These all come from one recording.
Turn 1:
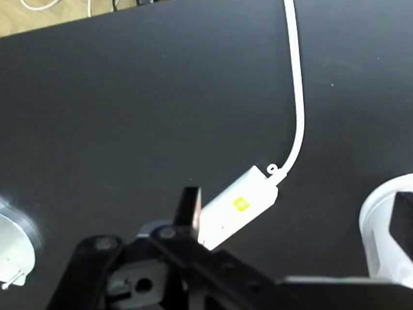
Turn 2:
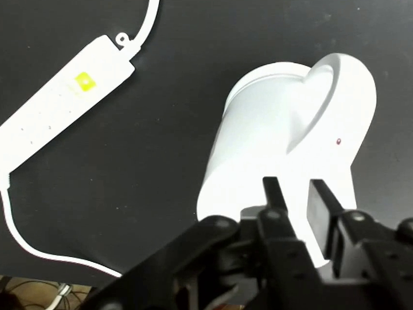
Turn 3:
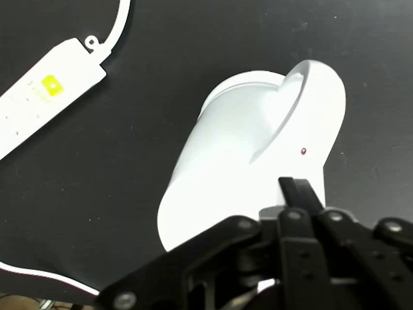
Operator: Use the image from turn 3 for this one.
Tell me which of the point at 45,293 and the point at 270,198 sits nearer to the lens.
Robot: point at 270,198
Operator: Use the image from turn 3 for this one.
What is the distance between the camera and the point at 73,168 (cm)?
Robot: 49.0
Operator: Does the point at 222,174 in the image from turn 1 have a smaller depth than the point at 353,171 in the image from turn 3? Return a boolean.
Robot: False
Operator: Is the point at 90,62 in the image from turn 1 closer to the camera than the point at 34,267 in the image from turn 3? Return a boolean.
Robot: True
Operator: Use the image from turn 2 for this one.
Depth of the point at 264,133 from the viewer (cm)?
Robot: 26.6
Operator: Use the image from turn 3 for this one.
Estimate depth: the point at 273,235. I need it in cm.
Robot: 12.3
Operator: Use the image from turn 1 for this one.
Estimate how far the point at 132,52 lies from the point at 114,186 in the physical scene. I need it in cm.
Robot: 21.3
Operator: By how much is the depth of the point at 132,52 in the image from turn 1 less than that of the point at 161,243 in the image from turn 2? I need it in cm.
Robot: 10.3
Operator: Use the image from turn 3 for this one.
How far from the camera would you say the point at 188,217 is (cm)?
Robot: 24.9
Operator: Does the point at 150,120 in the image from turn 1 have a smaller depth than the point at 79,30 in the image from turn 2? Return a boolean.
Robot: False
